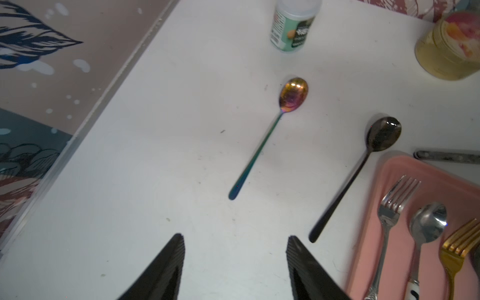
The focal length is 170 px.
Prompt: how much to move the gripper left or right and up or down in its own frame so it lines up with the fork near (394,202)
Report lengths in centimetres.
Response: The gripper should go 21.4cm right and 7.9cm down.

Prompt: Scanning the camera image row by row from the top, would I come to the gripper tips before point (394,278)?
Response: Yes.

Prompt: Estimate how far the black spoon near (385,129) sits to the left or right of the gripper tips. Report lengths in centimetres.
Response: That's 22.2cm right.

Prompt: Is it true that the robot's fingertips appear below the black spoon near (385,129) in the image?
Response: Yes.

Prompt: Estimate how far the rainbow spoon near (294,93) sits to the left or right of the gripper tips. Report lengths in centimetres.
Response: That's 9.1cm right.

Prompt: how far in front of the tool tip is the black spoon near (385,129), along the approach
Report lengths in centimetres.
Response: Still 17.2cm.

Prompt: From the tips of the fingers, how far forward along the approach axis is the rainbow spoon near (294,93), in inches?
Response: Still 8.4in.

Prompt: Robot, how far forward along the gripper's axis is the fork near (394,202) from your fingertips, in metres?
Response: 0.110m in the pointing direction.

